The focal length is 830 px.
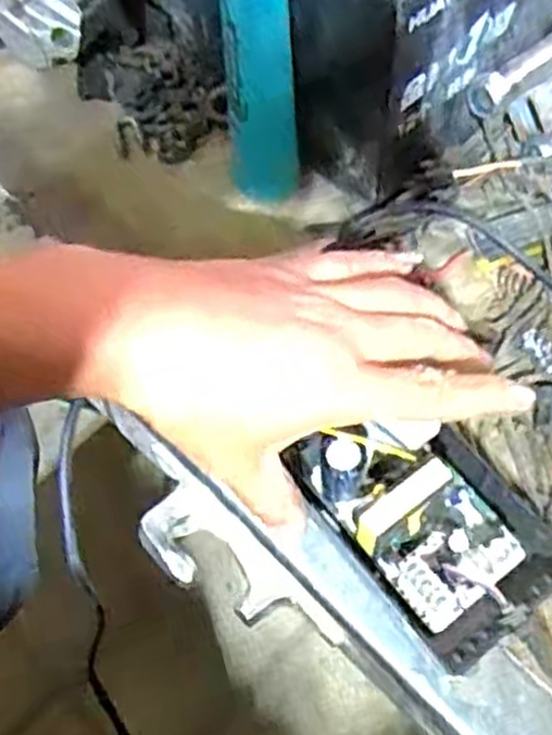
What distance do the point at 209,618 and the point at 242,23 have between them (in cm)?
46.4

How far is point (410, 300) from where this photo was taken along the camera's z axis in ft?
1.163

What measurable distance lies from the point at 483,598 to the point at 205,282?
19.4 cm

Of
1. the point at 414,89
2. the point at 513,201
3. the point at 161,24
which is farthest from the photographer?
the point at 161,24

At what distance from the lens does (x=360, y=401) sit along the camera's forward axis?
315mm

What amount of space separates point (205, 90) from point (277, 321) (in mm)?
279

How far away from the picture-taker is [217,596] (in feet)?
2.256

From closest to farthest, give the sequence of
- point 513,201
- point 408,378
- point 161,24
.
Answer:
1. point 408,378
2. point 513,201
3. point 161,24

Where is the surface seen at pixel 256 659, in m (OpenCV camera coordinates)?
(-0.013, 0.240, 0.678)

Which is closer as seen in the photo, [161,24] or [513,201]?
[513,201]

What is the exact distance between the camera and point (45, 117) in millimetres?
533

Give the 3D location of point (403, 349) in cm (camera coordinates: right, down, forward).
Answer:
(5.3, -0.7, 33.8)

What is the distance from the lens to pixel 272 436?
1.037 ft

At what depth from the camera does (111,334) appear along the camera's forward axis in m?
0.302

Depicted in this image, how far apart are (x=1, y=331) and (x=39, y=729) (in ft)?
1.516

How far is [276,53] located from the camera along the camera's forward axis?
43.4cm

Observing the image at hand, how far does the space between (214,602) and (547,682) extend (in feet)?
1.212

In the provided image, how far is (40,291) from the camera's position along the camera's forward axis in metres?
0.302

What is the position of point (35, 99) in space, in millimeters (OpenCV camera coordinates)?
(-148, -166, 546)

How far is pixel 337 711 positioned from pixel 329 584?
30.9cm

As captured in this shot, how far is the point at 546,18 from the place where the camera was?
1.589 feet

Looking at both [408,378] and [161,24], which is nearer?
[408,378]

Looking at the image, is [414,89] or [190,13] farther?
[190,13]
